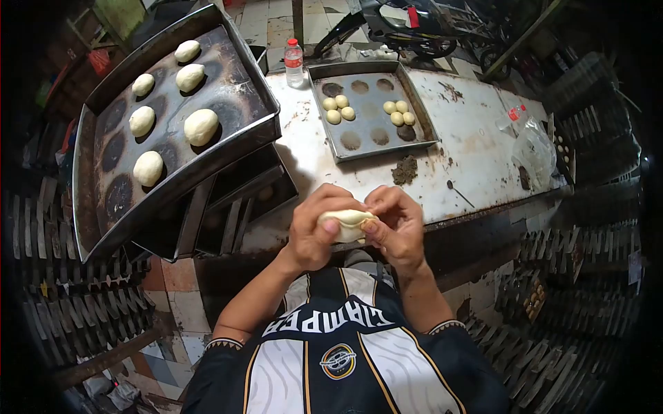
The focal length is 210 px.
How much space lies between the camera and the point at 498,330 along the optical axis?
1056 millimetres

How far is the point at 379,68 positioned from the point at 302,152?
21.12 inches

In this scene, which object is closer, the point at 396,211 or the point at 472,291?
the point at 396,211

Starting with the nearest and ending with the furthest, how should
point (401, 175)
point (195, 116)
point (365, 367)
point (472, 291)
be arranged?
point (365, 367) < point (195, 116) < point (401, 175) < point (472, 291)

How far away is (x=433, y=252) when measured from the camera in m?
1.713

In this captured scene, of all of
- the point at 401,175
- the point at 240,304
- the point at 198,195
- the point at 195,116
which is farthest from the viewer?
the point at 401,175

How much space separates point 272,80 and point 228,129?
62.6 cm

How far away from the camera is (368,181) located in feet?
2.378

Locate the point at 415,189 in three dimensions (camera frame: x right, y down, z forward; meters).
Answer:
(0.309, -0.068, 0.733)

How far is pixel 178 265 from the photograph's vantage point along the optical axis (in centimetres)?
145.7

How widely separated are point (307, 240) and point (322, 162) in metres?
0.492

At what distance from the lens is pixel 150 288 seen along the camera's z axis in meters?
1.458

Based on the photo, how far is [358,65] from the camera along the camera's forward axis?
749 mm

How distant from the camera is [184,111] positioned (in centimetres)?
26.2

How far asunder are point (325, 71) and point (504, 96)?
124.0cm

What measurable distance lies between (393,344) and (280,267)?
0.202 metres

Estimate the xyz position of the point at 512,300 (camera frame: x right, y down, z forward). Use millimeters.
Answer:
(1746, 893, 1330)

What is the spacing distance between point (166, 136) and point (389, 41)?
96.07 inches

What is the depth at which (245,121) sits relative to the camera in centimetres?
27.0

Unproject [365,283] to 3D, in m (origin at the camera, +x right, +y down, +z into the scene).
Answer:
(0.074, 0.162, 0.436)

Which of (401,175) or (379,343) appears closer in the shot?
(379,343)

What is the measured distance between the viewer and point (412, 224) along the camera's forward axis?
27.1 cm

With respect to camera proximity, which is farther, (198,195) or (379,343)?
(198,195)
